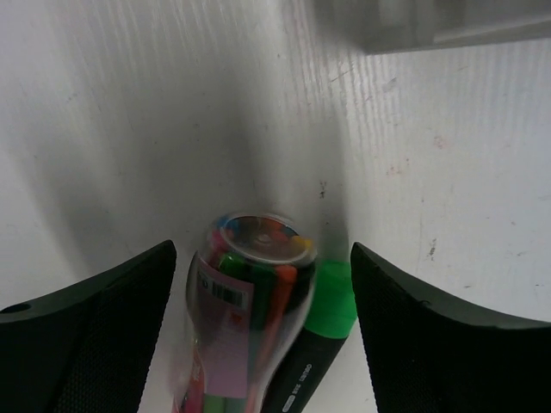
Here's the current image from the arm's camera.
Question: camera to the green-capped marker near [331, 301] distance pls
I need it in cm. Round it. Write numbers in words.
Answer: fifteen centimetres

Question: Need depth of the white bin near [430, 21] from the camera. I need it in cm. Round it. Write numbers in words.
Answer: twelve centimetres

Question: Which is at a greater distance from the camera, the point at [201, 21] or the point at [479, 298]?
Answer: the point at [479, 298]

